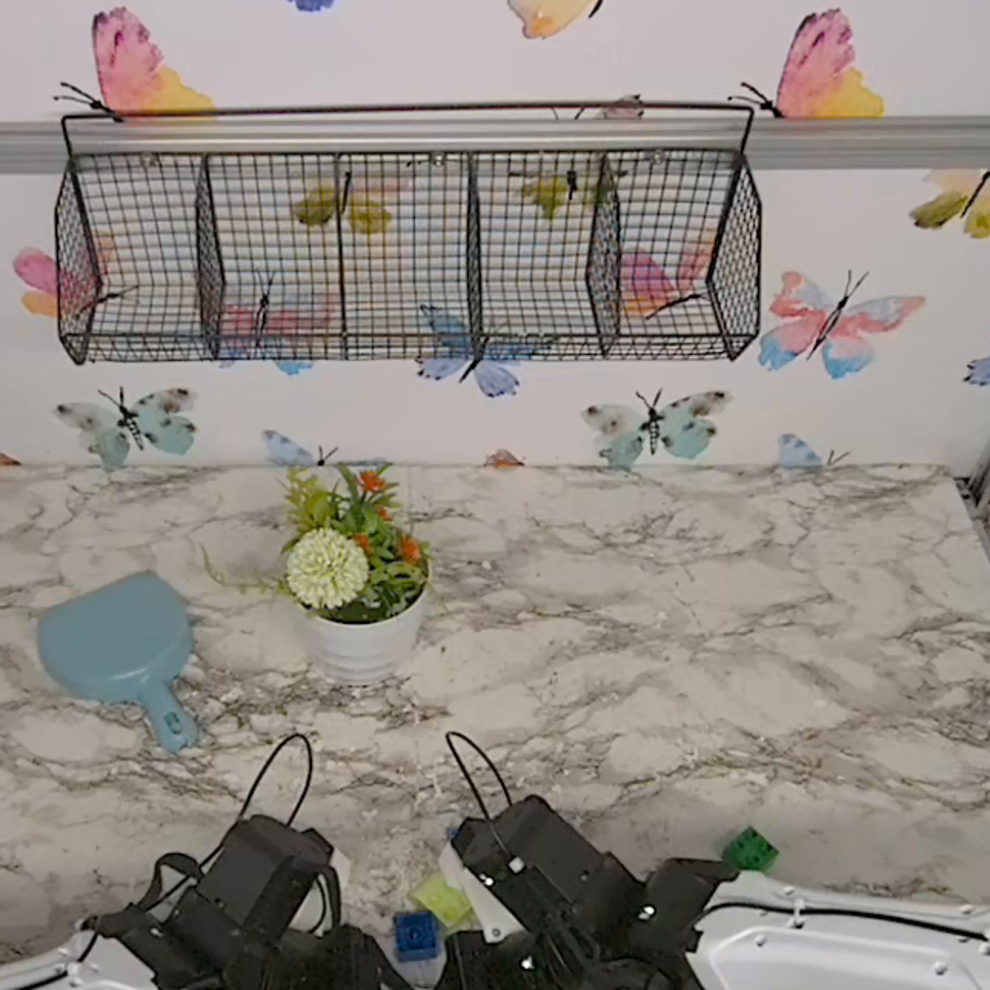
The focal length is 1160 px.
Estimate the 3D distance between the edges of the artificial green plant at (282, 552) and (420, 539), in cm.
13.2
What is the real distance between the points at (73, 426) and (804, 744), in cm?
79.3
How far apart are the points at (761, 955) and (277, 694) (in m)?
0.579
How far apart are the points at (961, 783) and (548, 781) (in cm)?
36.1
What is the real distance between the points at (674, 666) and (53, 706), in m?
0.578
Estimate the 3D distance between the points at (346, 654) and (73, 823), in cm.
27.5
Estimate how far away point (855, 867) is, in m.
0.964
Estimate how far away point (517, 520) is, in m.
1.215
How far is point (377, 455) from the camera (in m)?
1.260
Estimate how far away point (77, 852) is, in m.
0.972
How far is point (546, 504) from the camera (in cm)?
122.9
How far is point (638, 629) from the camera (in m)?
1.122
